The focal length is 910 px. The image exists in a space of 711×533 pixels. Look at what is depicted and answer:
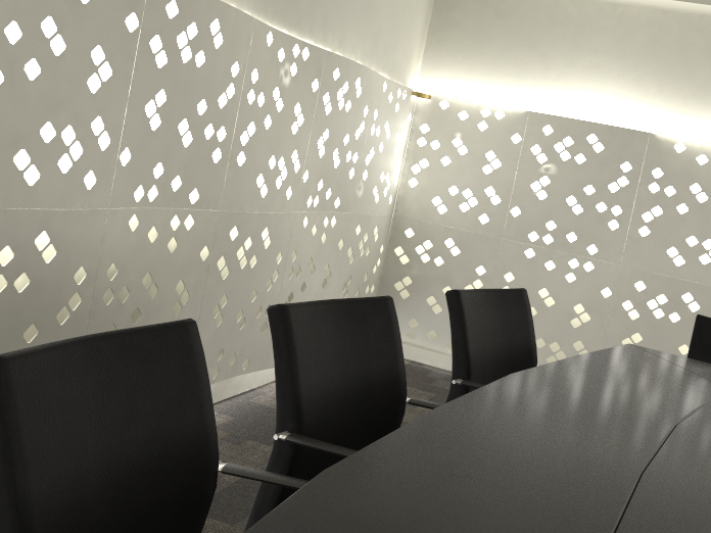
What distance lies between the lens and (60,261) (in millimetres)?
2375

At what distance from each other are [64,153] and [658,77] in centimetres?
309

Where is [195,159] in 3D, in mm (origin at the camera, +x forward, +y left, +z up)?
(2880, 503, 338)

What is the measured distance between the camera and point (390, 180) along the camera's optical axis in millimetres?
4554

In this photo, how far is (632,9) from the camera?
4.37 meters

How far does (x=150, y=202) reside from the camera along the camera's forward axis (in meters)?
2.73

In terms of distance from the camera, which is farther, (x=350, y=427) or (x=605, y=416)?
(x=350, y=427)

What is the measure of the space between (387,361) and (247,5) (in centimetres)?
162

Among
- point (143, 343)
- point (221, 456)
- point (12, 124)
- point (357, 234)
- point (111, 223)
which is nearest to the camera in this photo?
point (143, 343)

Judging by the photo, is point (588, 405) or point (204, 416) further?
point (588, 405)

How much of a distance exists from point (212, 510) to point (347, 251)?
2044mm

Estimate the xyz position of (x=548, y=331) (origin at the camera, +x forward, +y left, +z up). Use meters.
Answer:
(4.46, -0.96, -0.32)

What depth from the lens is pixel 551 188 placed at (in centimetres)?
443

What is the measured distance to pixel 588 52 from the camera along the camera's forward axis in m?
4.46

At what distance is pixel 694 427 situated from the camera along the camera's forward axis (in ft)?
5.69

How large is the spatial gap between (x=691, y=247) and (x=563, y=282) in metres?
0.63

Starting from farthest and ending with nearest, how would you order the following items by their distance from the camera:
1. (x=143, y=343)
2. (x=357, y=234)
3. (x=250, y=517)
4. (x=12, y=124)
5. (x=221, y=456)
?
(x=357, y=234), (x=221, y=456), (x=12, y=124), (x=250, y=517), (x=143, y=343)

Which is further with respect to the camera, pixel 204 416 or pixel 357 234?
pixel 357 234

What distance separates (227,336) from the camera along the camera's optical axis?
3.36 metres

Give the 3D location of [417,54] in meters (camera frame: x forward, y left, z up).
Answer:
(4.69, -0.32, 1.11)

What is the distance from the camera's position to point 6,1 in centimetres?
202

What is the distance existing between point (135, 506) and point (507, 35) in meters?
3.86

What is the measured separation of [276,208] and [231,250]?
0.99ft
